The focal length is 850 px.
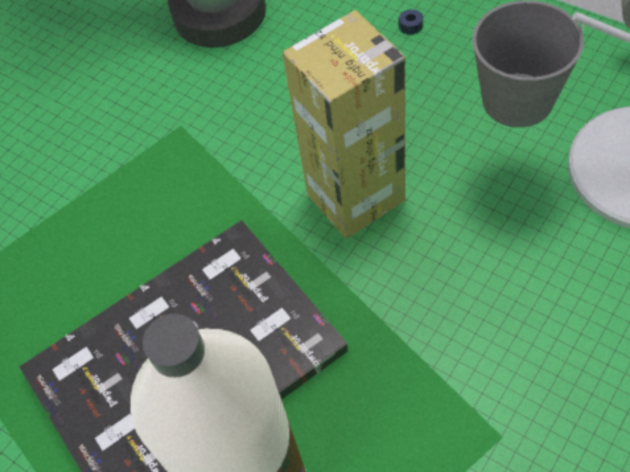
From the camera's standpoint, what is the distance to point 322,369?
2.489 ft

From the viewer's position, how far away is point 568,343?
0.752 m

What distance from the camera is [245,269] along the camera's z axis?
802 millimetres

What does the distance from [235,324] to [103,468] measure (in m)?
0.169

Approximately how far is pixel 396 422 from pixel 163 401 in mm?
313

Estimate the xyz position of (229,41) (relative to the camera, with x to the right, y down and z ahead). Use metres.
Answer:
(-0.099, -0.222, 0.974)

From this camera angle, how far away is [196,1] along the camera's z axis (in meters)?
0.959

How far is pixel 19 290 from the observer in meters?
0.834

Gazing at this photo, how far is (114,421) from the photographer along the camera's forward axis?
2.403 feet

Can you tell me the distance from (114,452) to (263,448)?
255 millimetres

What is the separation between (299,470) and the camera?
2.037 ft

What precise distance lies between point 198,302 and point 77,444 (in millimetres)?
166

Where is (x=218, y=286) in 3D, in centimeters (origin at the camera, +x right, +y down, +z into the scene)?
(-9.1, 4.7, 79.5)

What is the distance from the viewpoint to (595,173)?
827mm
